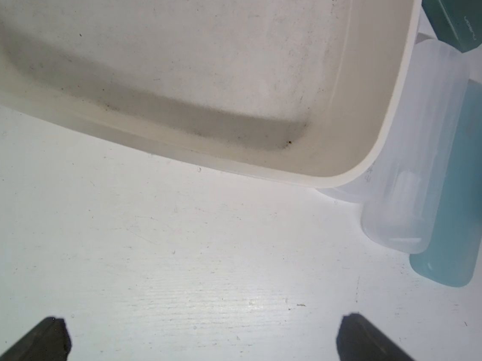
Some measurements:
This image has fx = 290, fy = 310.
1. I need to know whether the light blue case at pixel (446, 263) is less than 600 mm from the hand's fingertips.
yep
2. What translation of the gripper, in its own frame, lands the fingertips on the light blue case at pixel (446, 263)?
right 276 mm, then down 152 mm, then forward 183 mm
